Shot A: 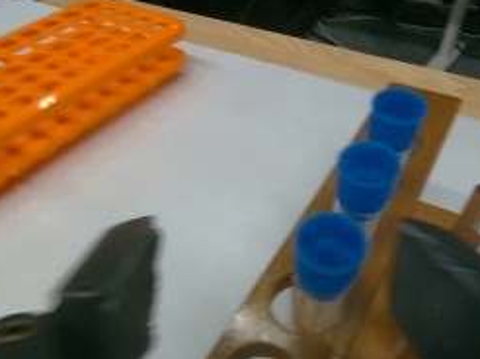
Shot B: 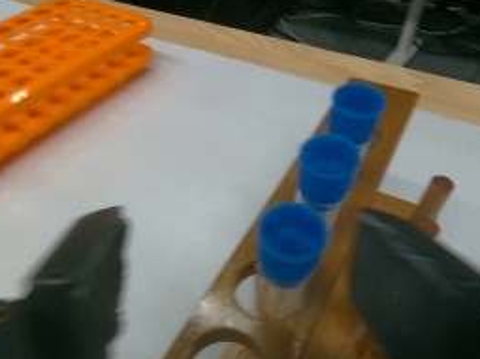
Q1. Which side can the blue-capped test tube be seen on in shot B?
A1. Right

